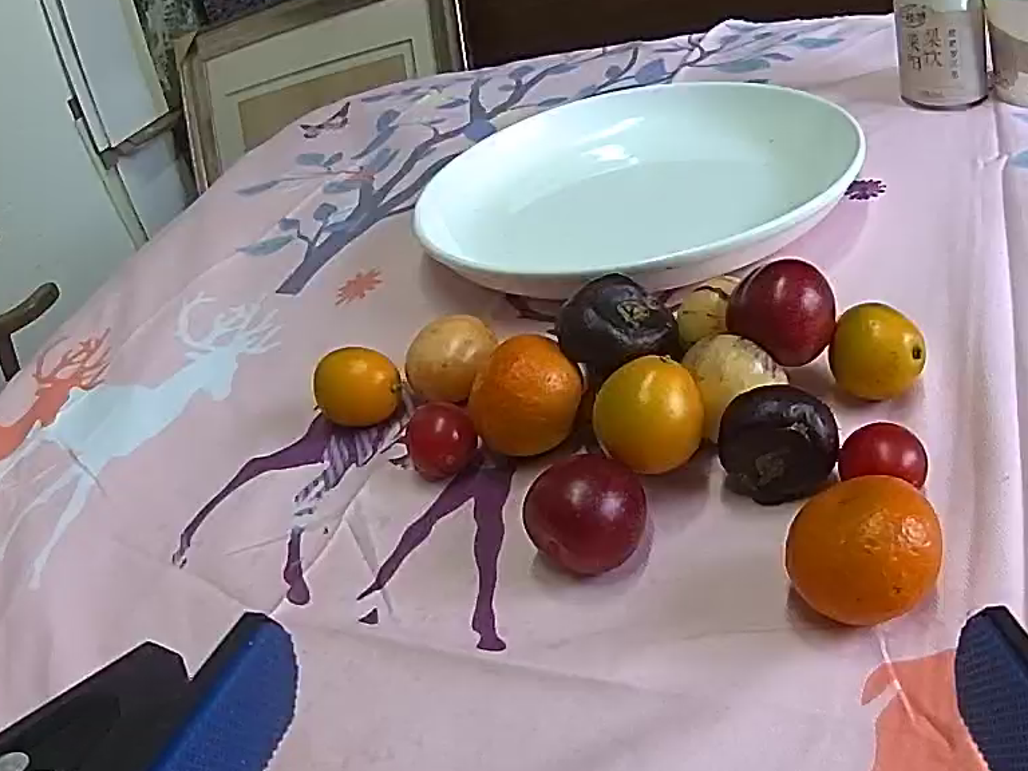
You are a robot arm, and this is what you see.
Which direction, left or right, should a viewer glance to move from the drink can at (940, 38) over to the red plum at (585, 513) in this picture?
left
In a depth map where nearer surfaces are rendered brighter, which of the drink can at (940, 38) or the red plum at (585, 513) would appear darker?
the drink can
Scanning the photo bottom row first and moving up, which gets encountered later, the drink can at (940, 38) or the red plum at (585, 513)?
the drink can
In image coordinates where y increases downward, which object has the smaller y value: the red plum at (585, 513) or the drink can at (940, 38)?
the drink can
Which side of the red plum at (585, 513) needs a block so the orange at (862, 549) can't slide sideways into it, left or right, from the camera's view?
right
For someone facing the lens head-on, which arm, left or right, could reach the orange at (862, 549) without crossing their body?
left
